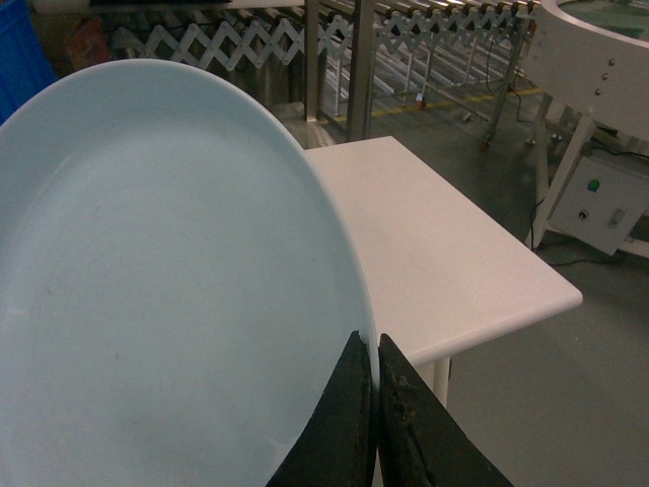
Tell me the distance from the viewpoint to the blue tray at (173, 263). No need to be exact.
132 millimetres.
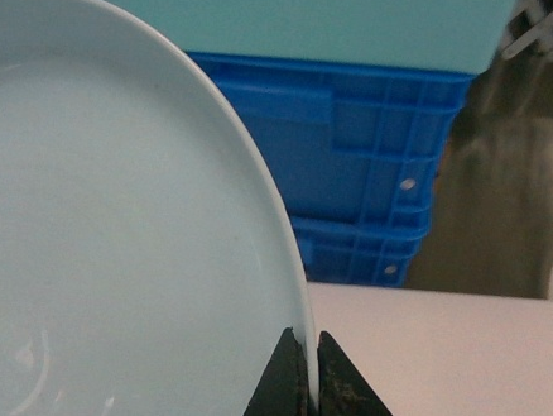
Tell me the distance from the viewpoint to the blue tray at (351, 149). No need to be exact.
440 millimetres.
